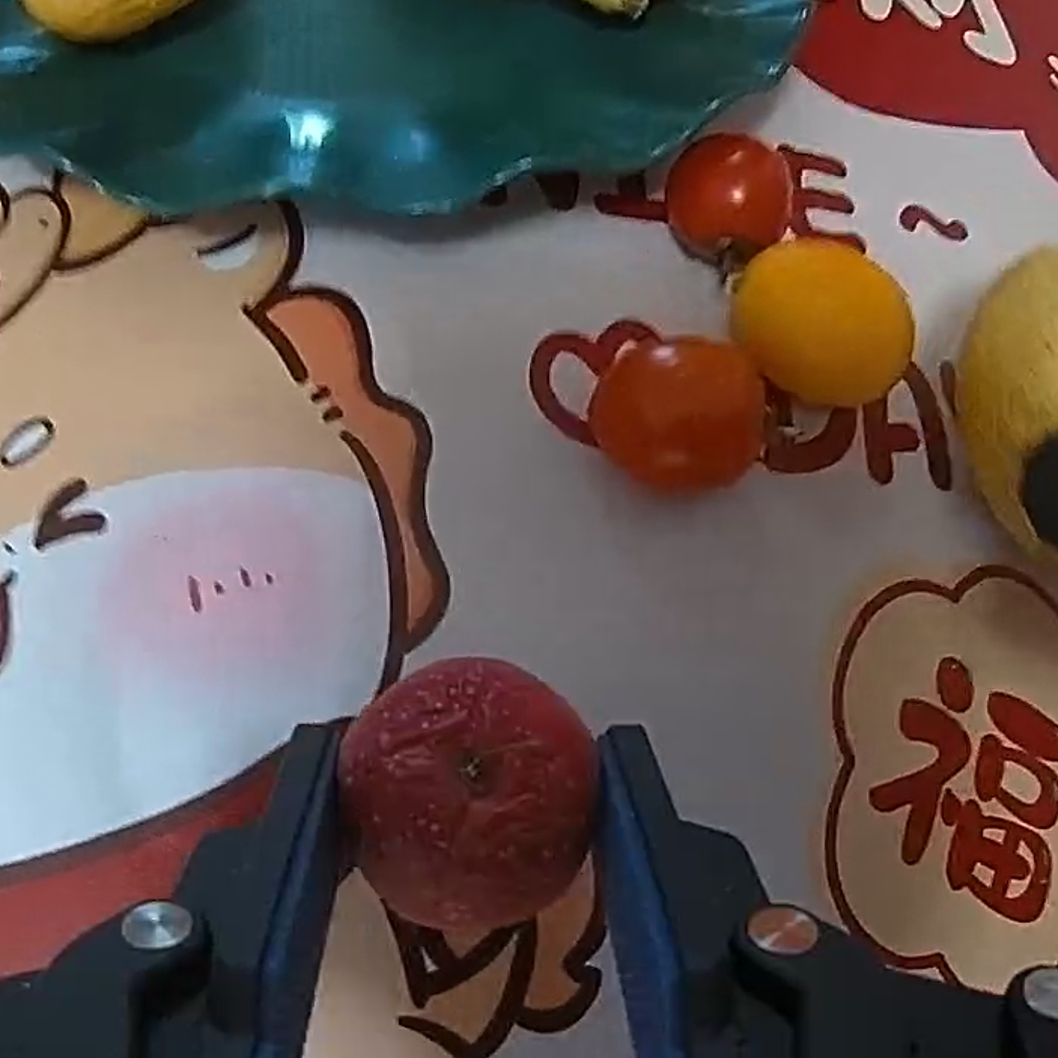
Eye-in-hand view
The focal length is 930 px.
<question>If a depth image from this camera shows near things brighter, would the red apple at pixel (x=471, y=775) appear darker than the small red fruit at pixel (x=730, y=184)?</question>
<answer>no</answer>
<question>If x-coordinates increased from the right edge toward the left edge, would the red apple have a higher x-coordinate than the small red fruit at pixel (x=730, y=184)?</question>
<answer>yes</answer>
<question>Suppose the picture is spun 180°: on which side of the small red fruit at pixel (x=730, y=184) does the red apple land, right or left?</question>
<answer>right</answer>
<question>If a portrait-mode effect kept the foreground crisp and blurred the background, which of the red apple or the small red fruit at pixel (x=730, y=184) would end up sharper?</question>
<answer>the red apple</answer>
